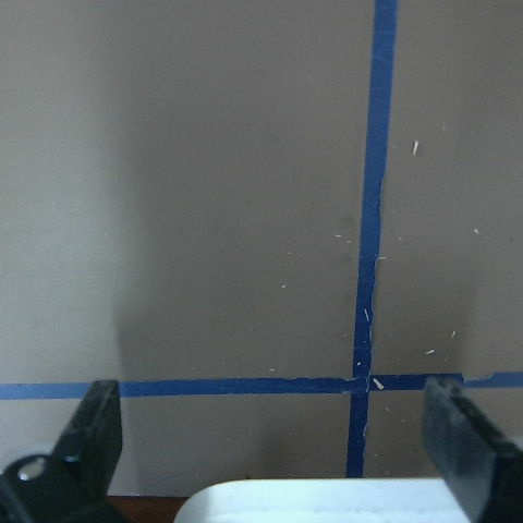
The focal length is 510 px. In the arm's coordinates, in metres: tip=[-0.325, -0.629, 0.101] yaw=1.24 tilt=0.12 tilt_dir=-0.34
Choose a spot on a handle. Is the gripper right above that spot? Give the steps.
Handle: pixel (314, 505)
Going straight down, the gripper lands at: (262, 273)
Offset right in the picture ≈ 0.009 m
Offset up in the picture ≈ -0.010 m
Picture right, in the arm's axes = (cos(yaw), sin(yaw)) = (cos(1.24), sin(1.24)) = (0.325, 0.946)
Picture up, in the arm's axes = (-sin(yaw), cos(yaw)) = (-0.946, 0.325)
Move = offset right × picture right + offset up × picture up = 0.009 × (0.325, 0.946) + (-0.010) × (-0.946, 0.325) = (0.012, 0.005) m
New position = tip + move = (-0.325, -0.629) + (0.012, 0.005) = (-0.313, -0.624) m
Distance to move = √(0.012² + 0.005²) = 0.013 m
Lined up (within 0.02 m)? 0.013 < 0.02, so yes
